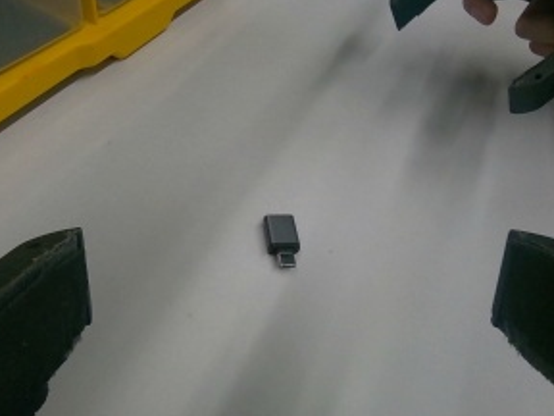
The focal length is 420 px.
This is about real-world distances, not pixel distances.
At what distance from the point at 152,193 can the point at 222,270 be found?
0.054 metres

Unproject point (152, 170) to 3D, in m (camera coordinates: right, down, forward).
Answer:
(-0.064, -0.019, 0.212)

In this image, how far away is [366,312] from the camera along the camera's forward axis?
18.7 centimetres

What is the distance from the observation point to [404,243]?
0.713 feet

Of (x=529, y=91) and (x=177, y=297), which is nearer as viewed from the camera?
(x=177, y=297)

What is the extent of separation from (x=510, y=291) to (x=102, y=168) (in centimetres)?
18.4

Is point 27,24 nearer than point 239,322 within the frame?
No

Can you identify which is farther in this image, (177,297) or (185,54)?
(185,54)

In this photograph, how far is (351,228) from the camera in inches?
8.50

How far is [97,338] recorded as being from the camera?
0.508 feet

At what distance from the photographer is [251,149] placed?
0.237 metres

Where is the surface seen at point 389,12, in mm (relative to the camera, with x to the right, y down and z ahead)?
(97, -169, 370)

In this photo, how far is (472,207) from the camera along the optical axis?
0.244 m

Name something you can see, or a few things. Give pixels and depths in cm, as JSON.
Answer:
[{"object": "little adapter", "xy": [281, 234], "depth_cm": 19.4}]

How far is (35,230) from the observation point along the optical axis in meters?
0.177

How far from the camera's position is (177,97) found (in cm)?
25.2

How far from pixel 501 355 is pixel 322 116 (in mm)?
162

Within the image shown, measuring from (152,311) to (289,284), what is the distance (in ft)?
0.199
